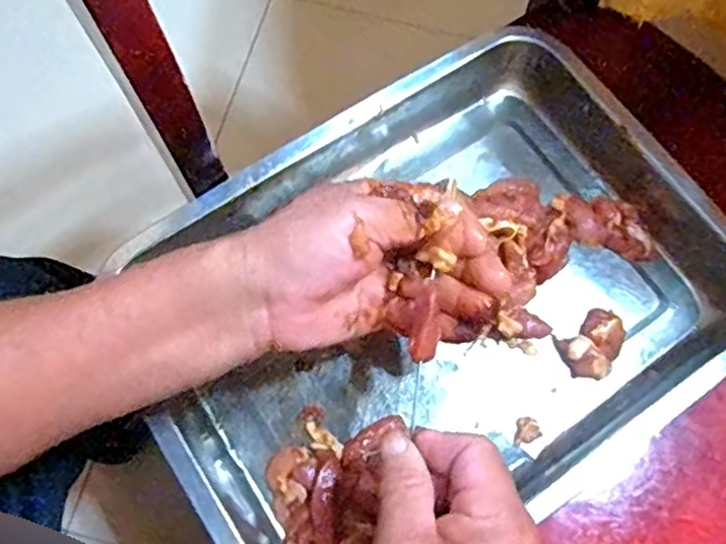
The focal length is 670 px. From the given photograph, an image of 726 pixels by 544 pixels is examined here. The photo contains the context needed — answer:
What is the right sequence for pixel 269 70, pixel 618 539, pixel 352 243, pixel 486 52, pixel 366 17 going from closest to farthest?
1. pixel 352 243
2. pixel 618 539
3. pixel 486 52
4. pixel 269 70
5. pixel 366 17

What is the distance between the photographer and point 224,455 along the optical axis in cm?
40.1

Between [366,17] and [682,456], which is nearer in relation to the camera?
[682,456]

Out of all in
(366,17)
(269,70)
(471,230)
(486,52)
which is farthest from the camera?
(366,17)

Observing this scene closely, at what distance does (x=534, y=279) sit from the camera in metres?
0.427

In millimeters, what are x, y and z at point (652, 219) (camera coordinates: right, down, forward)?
(198, -36, 456)

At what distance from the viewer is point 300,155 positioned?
423 mm

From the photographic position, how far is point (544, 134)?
1.554ft

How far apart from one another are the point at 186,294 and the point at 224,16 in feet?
2.685

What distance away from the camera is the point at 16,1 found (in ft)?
3.410

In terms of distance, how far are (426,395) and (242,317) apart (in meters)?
0.147

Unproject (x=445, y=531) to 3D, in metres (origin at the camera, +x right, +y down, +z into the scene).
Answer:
(0.034, 0.108, 0.279)

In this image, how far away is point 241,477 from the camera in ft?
1.303

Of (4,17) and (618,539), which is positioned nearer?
(618,539)

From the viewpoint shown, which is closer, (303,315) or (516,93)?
(303,315)

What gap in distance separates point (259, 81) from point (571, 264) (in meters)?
0.701

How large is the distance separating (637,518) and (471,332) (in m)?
0.165

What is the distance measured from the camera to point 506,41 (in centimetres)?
45.2

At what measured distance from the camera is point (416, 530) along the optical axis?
10.94 inches

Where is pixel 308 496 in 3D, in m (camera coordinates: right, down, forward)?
(-0.031, 0.126, 0.378)

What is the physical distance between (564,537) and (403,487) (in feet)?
0.498

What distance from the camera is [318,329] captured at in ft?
1.086

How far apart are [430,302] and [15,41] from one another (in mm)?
965
